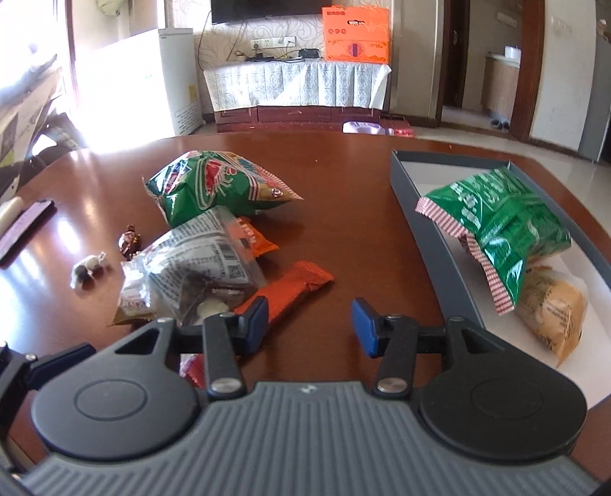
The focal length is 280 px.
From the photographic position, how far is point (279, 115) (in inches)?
71.54

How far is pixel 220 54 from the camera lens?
74.69 inches

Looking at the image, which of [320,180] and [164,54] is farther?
[164,54]

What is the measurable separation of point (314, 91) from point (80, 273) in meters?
1.766

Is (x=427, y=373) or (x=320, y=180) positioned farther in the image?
(x=320, y=180)

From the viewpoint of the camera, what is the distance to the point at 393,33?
1.649 metres

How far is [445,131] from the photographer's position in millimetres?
2004

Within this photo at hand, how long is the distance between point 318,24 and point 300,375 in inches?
89.46

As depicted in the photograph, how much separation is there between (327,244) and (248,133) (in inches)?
12.75

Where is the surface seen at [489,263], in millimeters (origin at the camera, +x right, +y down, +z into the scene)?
(117, 19, 156)

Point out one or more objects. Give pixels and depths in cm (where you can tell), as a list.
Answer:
- orange bar (294, 290): 19.1 cm
- green chip bag (214, 187): 22.6 cm
- yellowish packet (554, 313)
- grey tray (432, 229): 19.2 cm
- silver-grey packet (191, 267): 16.4 cm

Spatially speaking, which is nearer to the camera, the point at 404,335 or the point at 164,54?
the point at 404,335

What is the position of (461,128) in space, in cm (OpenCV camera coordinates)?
(133.9, -92.7, 212.3)

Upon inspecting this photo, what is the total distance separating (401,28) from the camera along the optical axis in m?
1.613

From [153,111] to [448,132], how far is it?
7.306 ft

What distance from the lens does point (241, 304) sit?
17.6 centimetres

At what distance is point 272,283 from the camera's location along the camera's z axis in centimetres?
19.6

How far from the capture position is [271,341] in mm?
167
